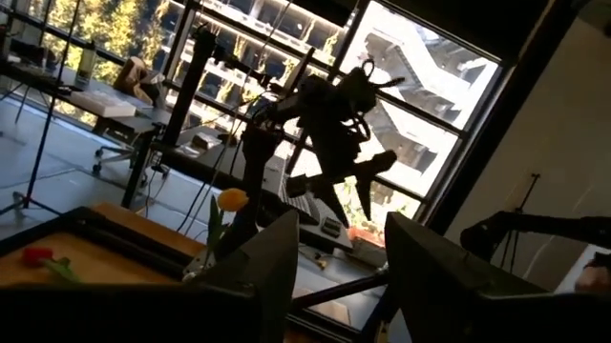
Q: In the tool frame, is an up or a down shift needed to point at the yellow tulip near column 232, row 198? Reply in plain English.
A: For pointing at the yellow tulip near column 232, row 198, the required vertical shift in gripper coordinates is down.
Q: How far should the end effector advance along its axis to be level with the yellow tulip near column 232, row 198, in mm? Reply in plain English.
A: Projected onto the approach axis, the distance from the fingertips to the yellow tulip near column 232, row 198 comes to 332 mm.
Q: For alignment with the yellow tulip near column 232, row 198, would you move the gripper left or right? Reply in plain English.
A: To center on the yellow tulip near column 232, row 198, the arm must translate left.
